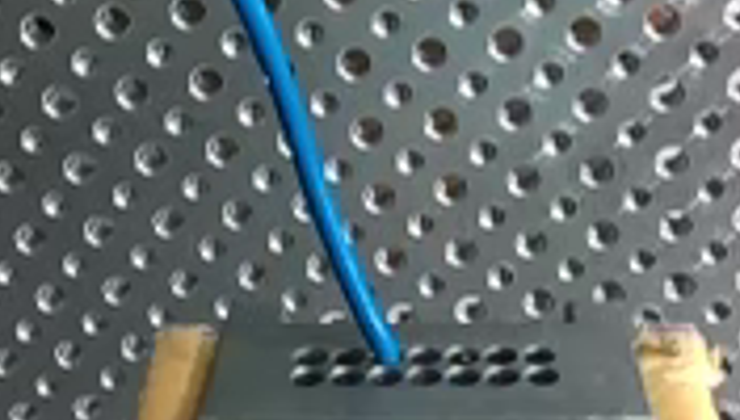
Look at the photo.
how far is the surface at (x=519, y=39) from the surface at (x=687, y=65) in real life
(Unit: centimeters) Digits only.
4.4

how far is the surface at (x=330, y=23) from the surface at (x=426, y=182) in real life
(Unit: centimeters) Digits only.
5.2

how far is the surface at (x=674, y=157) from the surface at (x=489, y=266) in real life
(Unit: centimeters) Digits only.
6.0

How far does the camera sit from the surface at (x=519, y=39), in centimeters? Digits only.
32.8

